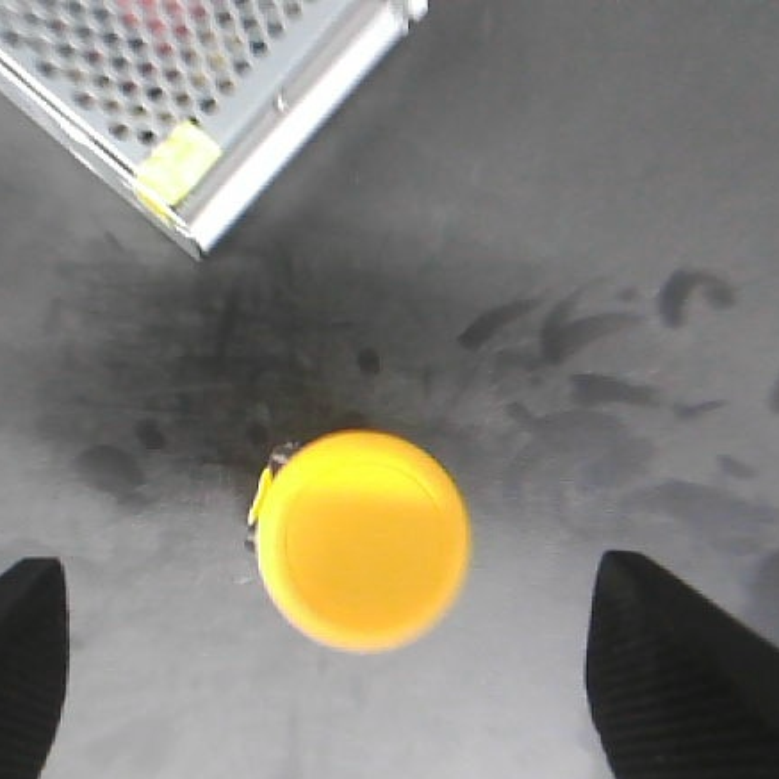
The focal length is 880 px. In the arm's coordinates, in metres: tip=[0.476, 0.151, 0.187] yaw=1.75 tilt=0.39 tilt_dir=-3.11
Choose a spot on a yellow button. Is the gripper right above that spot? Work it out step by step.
Yellow button: at (364, 526)
Where the gripper would land: (315, 571)
Gap right in the image: about 0.008 m
Gap up in the image: about 0.008 m
Image right, in the arm's axes = (cos(yaw), sin(yaw)) = (cos(1.75), sin(1.75)) = (-0.178, 0.984)
Image up, in the arm's axes = (-sin(yaw), cos(yaw)) = (-0.984, -0.178)
Move = gap right * image right + gap up * image up = 0.008 * (-0.178, 0.984) + 0.008 * (-0.984, -0.178) = (-0.009, 0.006) m
Target = tip + move = (0.476, 0.151) + (-0.009, 0.006) = (0.467, 0.157) m
Distance to move = sqrt((-0.009)^2 + 0.006^2) = 0.011 m
Lined up (within 0.02 m)? 0.011 < 0.02, so yes
